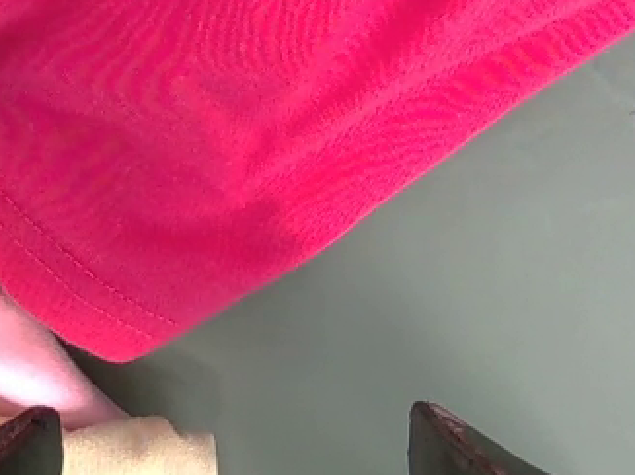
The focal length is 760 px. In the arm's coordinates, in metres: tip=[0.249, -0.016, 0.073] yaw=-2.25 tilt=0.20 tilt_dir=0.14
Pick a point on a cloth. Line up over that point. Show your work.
Cloth: pixel (149, 73)
Where the gripper would land: (261, 273)
Error right in the picture ~ -0.022 m
Error up in the picture ~ 0.053 m
Picture right, in the arm's axes = (cos(yaw), sin(yaw)) = (cos(-2.25), sin(-2.25)) = (-0.628, -0.778)
Picture up, in the arm's axes = (-sin(yaw), cos(yaw)) = (0.778, -0.628)
Move = error right * picture right + error up * picture up = -0.022 * (-0.628, -0.778) + 0.053 * (0.778, -0.628) = (0.055, -0.016) m
New position = tip + move = (0.249, -0.016) + (0.055, -0.016) = (0.304, -0.032) m
Distance to move = sqrt(0.055**2 + (-0.016)**2) = 0.057 m
Lined up before the move (within 0.02 m)? 0.057 >= 0.02, so no
